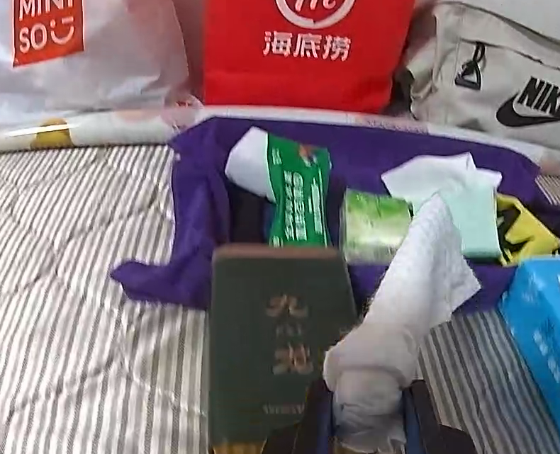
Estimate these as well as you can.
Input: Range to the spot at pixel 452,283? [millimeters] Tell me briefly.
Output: From where the picture was taken, the spot at pixel 452,283 is about 153 millimeters away.
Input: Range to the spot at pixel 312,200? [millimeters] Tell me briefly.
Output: From where the picture was taken, the spot at pixel 312,200 is about 338 millimeters away.
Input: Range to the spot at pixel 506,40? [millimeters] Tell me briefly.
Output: From where the picture was taken, the spot at pixel 506,40 is about 457 millimeters away.
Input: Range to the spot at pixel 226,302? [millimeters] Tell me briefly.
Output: From where the picture was taken, the spot at pixel 226,302 is about 220 millimeters away.
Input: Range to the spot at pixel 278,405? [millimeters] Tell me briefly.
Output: From where the picture was taken, the spot at pixel 278,405 is about 176 millimeters away.
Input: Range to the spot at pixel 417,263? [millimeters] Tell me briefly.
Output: From where the picture was taken, the spot at pixel 417,263 is about 139 millimeters away.
